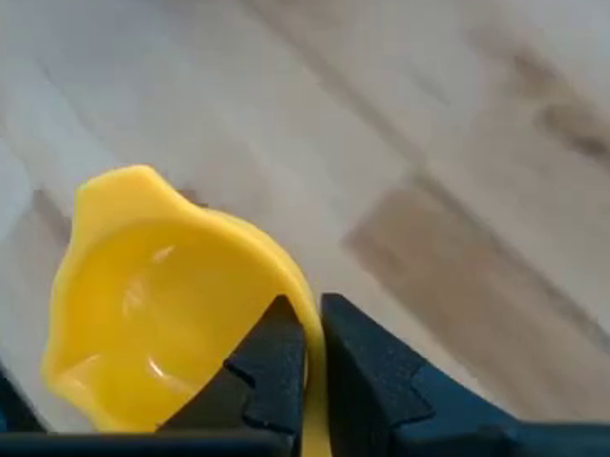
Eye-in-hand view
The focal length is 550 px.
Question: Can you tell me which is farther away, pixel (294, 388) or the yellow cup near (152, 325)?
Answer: The yellow cup near (152, 325).

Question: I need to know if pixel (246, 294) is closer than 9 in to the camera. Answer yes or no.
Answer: Yes.

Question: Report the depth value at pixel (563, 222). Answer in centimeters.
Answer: About 18.2 cm.

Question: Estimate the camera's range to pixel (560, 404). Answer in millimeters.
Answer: About 190 mm.

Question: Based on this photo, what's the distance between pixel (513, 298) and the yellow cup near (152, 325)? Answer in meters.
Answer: About 0.128 m.

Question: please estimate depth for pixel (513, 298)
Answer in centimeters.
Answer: About 19.0 cm.

